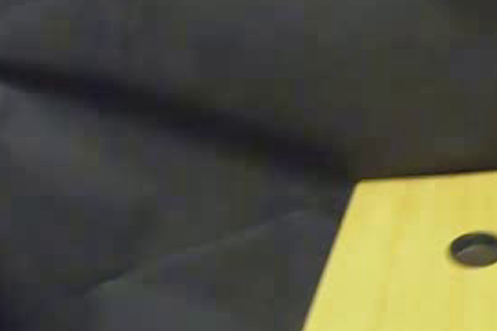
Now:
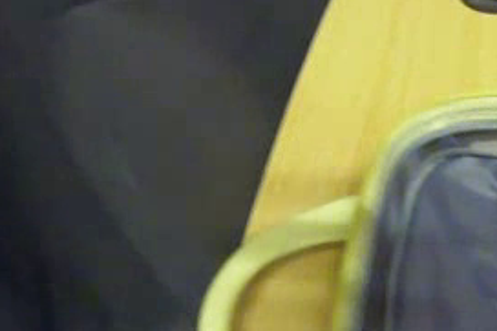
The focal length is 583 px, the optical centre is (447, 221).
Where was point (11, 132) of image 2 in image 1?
out of view
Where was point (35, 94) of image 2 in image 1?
out of view
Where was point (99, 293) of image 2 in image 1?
out of view
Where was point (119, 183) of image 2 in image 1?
out of view
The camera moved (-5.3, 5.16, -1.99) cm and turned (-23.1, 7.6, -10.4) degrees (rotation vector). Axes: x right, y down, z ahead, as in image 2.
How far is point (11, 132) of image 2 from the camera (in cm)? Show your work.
In image 1: out of view, so can't triangulate
Depth ~ 58.7 cm
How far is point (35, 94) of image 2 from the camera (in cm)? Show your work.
In image 1: out of view, so can't triangulate
Depth ~ 57.4 cm
